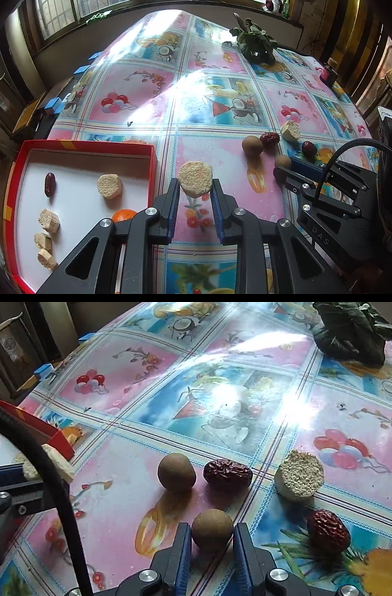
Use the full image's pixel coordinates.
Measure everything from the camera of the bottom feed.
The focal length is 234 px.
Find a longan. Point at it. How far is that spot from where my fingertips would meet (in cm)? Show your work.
Where the fingertips would meet: at (209, 537), depth ≈ 12.9 cm
Longan: at (212, 529), depth ≈ 11.4 cm
Forward = object depth - fingertip depth = 11.4 - 12.9 = -1.5 cm
Right of the fingertips ≈ 0.1 cm
Down from the fingertips ≈ -0.8 cm
Total distance = √(forward² + right² + down²) = √((-1.5)² + 0.1² + (-0.8)²) = 1.7 cm
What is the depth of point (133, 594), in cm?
6.7
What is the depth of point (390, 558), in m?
0.103
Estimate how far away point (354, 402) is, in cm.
19.0
